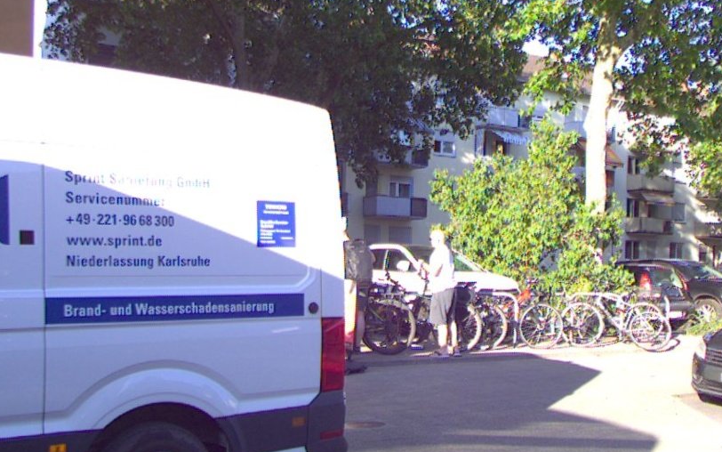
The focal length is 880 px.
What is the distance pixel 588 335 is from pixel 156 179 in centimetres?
1138

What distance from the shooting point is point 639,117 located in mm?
27875

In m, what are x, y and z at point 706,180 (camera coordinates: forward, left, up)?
(53.72, -20.96, 2.66)

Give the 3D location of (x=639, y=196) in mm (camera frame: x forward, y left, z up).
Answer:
(60669, -19077, 1921)

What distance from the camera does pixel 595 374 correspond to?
441 inches

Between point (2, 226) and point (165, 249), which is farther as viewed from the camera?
point (165, 249)

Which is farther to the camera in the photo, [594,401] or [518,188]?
[518,188]

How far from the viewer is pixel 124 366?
4557 mm

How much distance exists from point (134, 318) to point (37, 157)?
0.92 meters

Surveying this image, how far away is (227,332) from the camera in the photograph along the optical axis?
16.1 feet

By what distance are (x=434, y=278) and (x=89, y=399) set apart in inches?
310

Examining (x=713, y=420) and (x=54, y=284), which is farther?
(x=713, y=420)

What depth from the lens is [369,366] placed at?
1100cm

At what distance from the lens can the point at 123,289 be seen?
181 inches

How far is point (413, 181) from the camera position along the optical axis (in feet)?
164

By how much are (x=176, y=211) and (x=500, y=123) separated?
160 ft

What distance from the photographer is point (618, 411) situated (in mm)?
8928

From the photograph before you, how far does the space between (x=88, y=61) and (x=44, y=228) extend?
2.91 ft

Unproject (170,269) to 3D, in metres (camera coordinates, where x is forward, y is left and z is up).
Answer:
(4.78, 1.03, -0.23)

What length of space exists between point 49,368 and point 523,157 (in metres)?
14.2

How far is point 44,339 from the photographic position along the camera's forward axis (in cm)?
437

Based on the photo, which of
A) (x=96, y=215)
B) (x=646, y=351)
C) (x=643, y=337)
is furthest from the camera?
(x=643, y=337)

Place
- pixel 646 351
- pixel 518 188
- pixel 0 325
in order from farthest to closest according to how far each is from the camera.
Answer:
pixel 518 188, pixel 646 351, pixel 0 325
